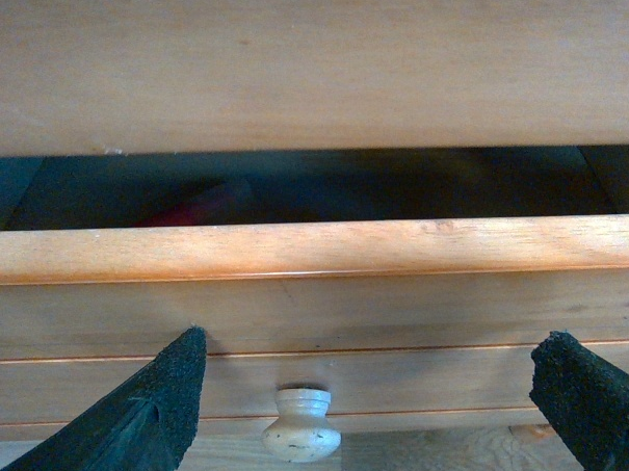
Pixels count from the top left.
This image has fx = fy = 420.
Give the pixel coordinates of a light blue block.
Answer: no light blue block in view
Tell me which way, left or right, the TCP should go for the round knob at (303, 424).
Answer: left
